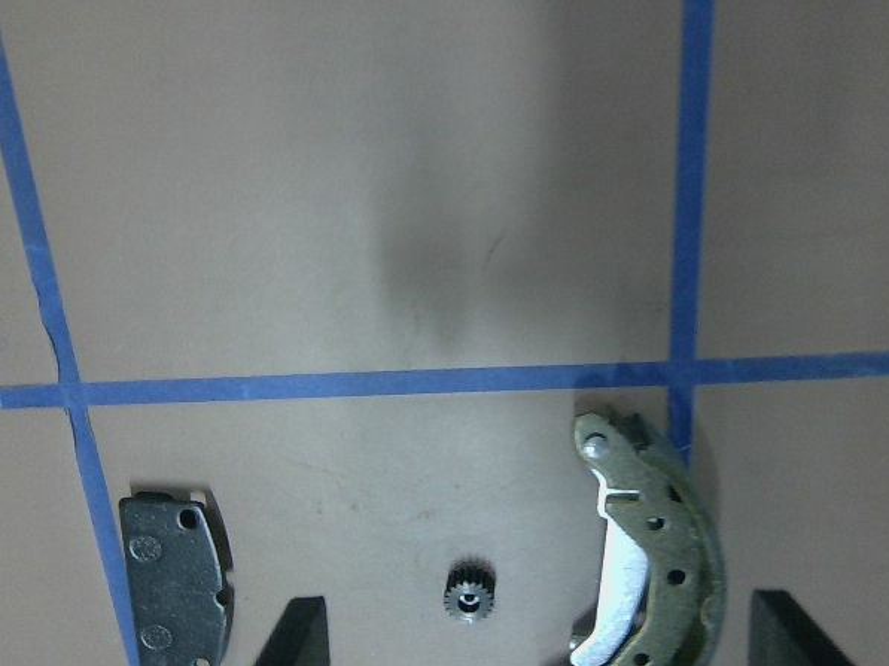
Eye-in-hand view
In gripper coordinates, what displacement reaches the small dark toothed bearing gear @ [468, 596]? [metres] Shift 0.019 metres to the left, 0.057 metres down and 0.125 metres forward.
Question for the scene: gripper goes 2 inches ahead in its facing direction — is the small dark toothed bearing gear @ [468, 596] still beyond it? yes
